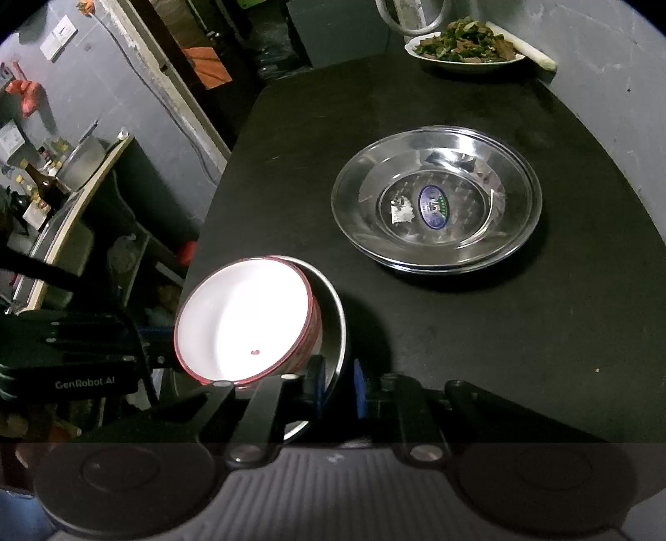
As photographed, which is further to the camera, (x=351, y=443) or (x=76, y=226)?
(x=76, y=226)

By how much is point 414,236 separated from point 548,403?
0.494 ft

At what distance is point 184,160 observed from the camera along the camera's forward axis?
0.922 m

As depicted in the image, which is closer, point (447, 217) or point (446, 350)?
point (446, 350)

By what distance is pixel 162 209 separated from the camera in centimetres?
110.9

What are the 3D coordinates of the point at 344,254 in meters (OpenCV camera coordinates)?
(0.005, -0.026, 0.249)

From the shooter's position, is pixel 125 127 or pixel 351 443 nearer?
pixel 351 443

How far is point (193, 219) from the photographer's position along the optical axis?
1193mm

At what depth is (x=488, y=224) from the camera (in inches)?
8.05

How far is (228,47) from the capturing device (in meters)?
1.125

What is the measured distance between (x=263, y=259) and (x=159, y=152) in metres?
1.021

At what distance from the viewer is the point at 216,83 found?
1352mm

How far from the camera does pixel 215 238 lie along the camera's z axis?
0.313 metres

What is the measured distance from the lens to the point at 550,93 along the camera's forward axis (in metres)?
0.283

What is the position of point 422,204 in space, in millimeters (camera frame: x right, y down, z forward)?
(68, -66, 237)

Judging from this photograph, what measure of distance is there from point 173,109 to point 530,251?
3.290 ft

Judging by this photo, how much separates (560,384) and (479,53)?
0.421 meters

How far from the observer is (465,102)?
0.309 metres

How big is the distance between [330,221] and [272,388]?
206 millimetres

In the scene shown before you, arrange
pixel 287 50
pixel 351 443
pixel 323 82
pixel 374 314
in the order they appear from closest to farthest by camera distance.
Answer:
pixel 351 443 → pixel 374 314 → pixel 323 82 → pixel 287 50

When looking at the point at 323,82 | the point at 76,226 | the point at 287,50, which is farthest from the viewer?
the point at 287,50

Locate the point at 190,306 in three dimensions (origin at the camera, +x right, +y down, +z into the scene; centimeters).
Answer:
(-8.9, 1.2, 17.1)

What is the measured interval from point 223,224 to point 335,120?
0.645ft
